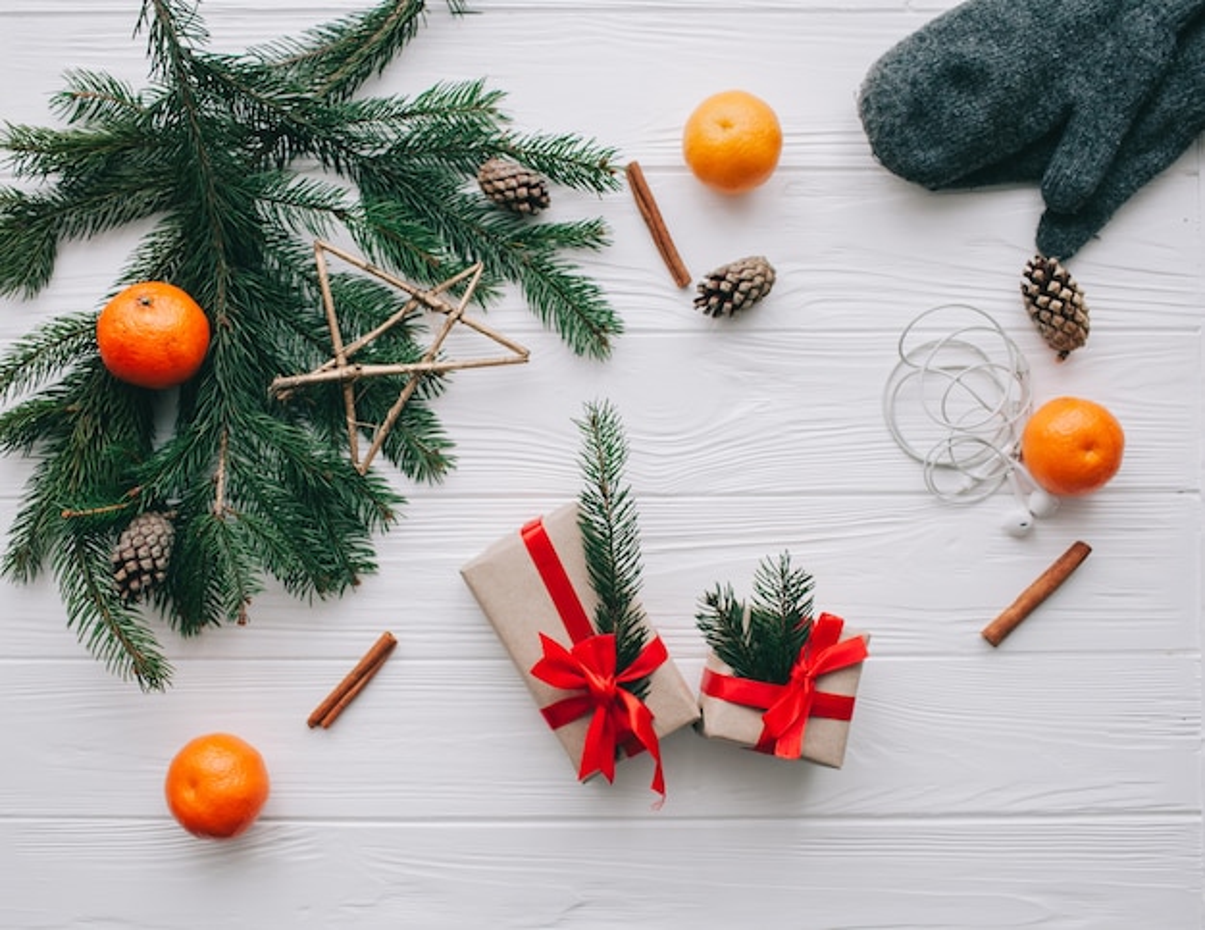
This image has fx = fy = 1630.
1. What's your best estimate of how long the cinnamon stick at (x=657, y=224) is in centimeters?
About 7.3 cm
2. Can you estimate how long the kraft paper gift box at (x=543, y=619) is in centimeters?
About 15.0 cm
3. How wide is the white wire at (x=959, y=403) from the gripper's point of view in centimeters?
About 8.3 cm
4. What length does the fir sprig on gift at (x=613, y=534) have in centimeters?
About 15.5 cm
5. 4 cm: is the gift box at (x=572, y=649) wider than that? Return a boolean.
True
